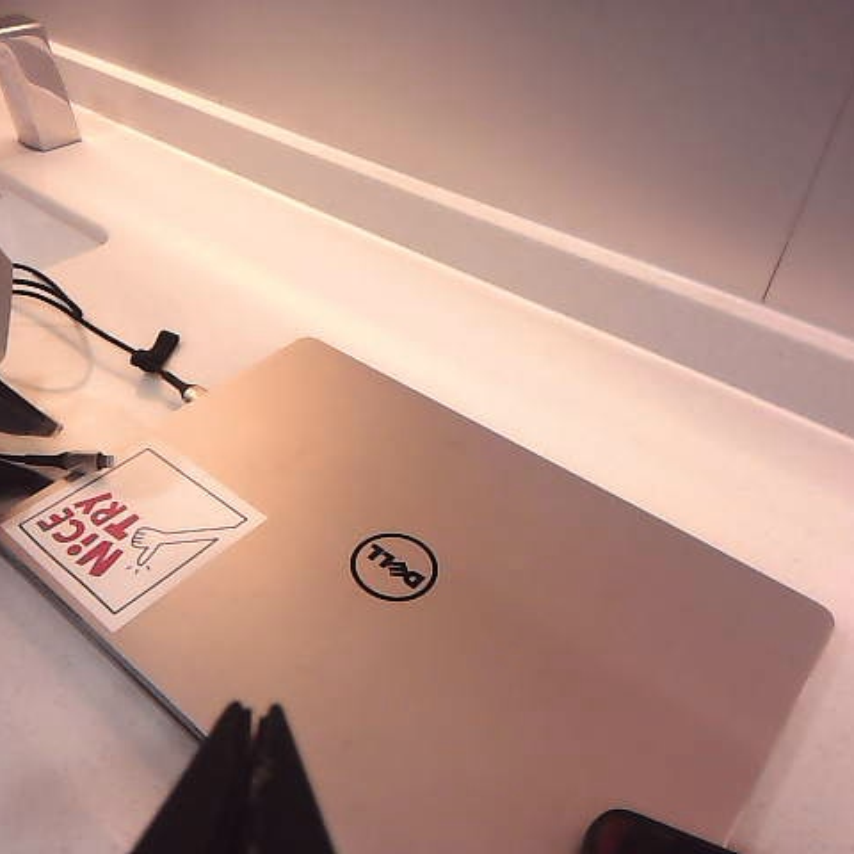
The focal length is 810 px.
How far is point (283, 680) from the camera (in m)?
0.323
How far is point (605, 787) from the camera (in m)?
0.294
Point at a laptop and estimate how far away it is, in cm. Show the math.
Location: (468, 623)
Edge pixels: (99, 473), (738, 810)
Apparent size = √((738 - 99)² + (810 - 473)²) = 722 px
Actual size ≈ 31.0 cm
Depth = focal length × actual size / apparent size = 810 × 31.0 / 722 = 34.8 cm
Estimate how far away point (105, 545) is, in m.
0.375
